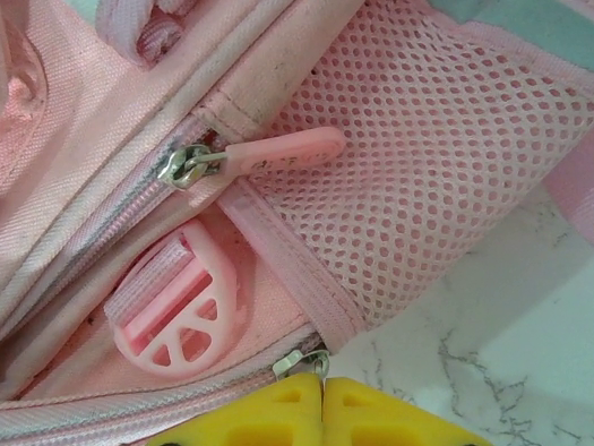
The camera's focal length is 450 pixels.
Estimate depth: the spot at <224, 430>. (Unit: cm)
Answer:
Approx. 7.0 cm
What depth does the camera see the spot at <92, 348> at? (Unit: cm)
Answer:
Approx. 11.5 cm
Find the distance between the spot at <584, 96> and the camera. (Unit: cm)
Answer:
Approx. 10.1 cm
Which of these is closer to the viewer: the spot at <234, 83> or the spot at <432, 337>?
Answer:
The spot at <234, 83>
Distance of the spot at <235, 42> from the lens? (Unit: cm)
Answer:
Approx. 9.4 cm
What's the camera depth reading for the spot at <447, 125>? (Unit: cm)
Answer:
Approx. 10.9 cm
